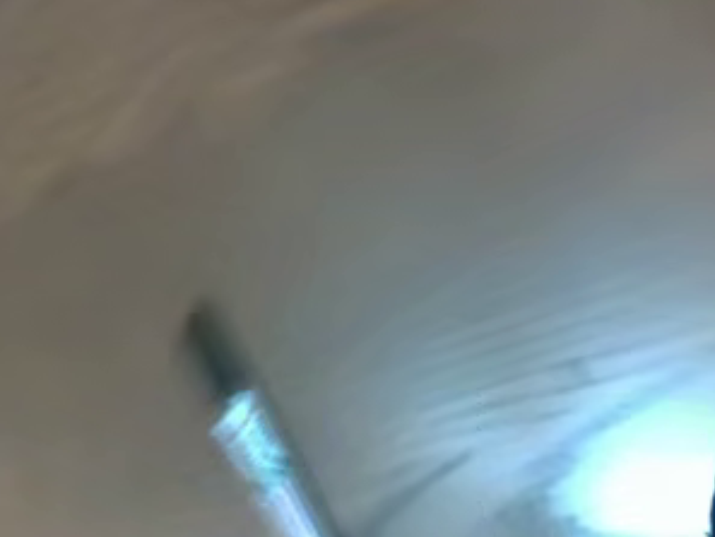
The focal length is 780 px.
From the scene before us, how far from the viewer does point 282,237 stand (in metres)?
0.339

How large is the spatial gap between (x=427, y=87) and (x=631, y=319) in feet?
0.417

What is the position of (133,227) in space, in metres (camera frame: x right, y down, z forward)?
(-0.100, -0.019, 0.346)

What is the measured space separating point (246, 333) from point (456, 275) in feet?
0.312

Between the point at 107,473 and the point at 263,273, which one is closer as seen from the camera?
the point at 263,273

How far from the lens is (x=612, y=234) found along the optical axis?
32.4 centimetres

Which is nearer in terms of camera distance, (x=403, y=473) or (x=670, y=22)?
(x=670, y=22)

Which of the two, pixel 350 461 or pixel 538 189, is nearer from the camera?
pixel 538 189

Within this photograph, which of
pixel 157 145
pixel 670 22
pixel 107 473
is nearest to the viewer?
pixel 670 22

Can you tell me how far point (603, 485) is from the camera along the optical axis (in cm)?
34.0

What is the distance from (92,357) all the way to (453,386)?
6.44 inches

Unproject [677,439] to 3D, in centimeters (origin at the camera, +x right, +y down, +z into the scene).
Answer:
(13.2, 7.0, 33.4)

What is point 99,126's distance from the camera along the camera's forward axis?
0.341 metres

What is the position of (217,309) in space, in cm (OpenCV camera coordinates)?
(-6.2, 1.8, 34.8)

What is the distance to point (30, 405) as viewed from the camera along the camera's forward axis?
36.6 centimetres

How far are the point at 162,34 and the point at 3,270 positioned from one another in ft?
0.434

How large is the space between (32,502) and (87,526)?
2.9cm

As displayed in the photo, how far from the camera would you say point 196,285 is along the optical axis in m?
0.347

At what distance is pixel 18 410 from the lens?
1.203 feet

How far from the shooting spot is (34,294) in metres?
0.357

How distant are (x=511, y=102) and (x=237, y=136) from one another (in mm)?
117

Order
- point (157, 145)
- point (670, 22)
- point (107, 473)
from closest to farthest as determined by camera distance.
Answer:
1. point (670, 22)
2. point (157, 145)
3. point (107, 473)

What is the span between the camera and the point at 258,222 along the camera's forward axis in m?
0.340
